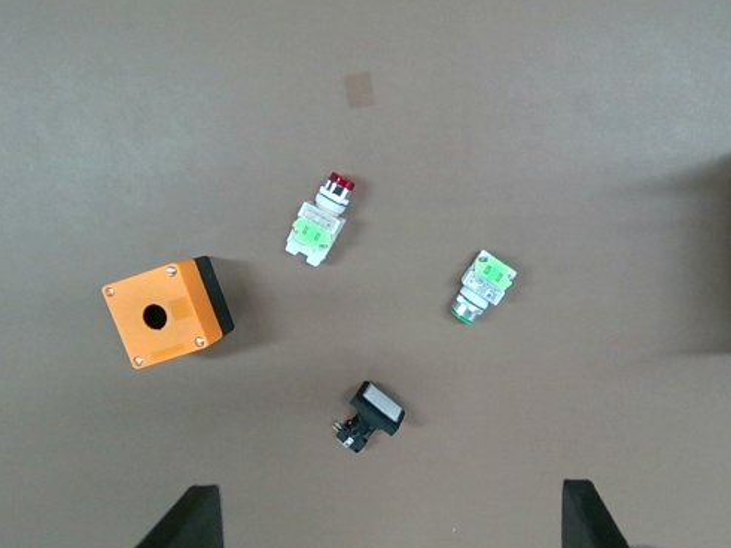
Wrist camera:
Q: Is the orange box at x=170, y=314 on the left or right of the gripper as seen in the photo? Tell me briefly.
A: To line up with the orange box at x=170, y=314, the gripper must shift left.
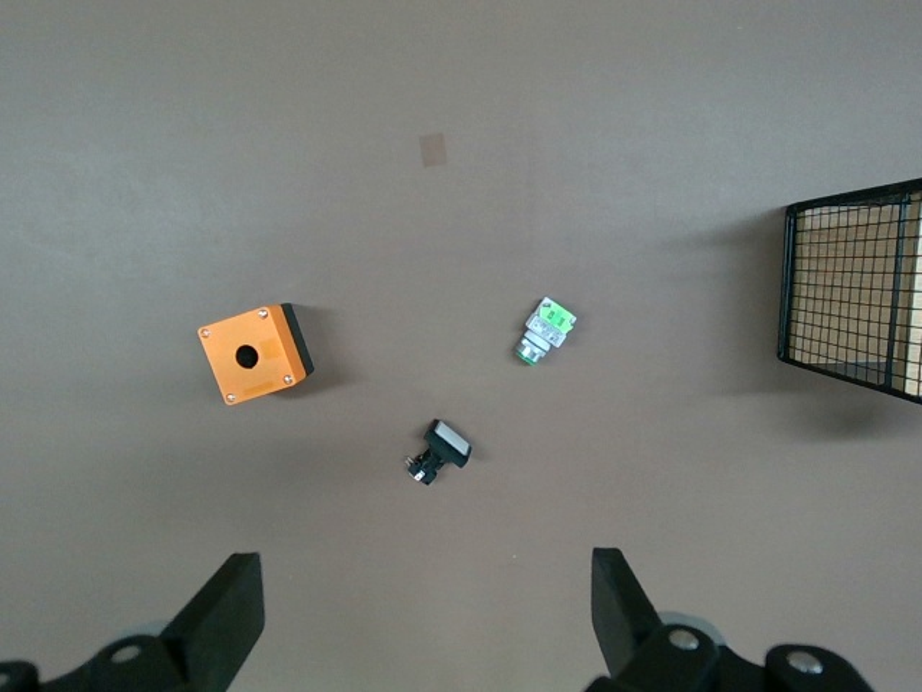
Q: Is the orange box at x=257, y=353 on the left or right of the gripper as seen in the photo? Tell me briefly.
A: To line up with the orange box at x=257, y=353, the gripper must shift left.
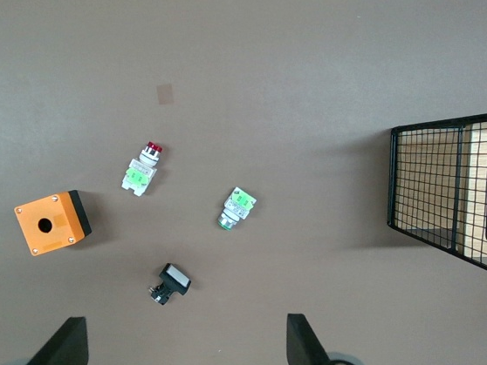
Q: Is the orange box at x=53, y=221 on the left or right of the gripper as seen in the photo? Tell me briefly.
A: To line up with the orange box at x=53, y=221, the gripper must shift left.
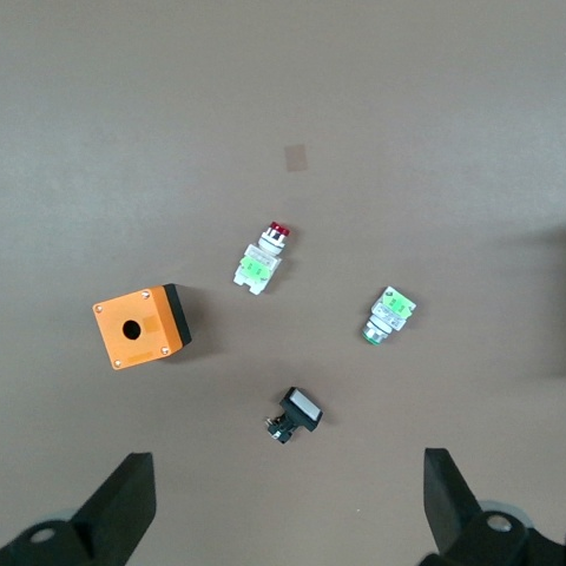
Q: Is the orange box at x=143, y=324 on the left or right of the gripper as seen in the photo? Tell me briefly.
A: To line up with the orange box at x=143, y=324, the gripper must shift left.
